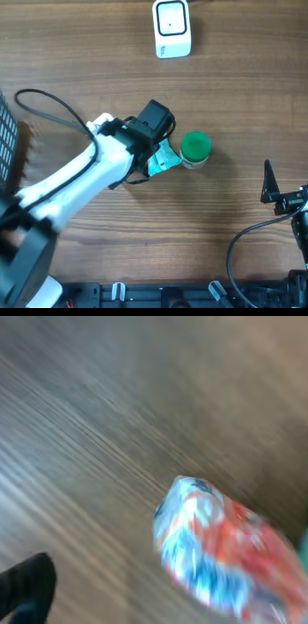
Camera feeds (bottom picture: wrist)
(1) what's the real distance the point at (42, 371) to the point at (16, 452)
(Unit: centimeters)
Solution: Roughly 5 centimeters in a straight line.
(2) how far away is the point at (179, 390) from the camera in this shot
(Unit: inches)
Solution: Close to 6 inches.
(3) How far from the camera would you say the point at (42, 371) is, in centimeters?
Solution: Around 16 centimeters.
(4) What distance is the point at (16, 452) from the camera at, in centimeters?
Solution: Approximately 16 centimeters.
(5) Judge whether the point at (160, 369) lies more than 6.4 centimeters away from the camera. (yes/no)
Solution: Yes.
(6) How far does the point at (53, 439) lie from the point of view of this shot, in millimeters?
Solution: 161 millimeters from the camera.
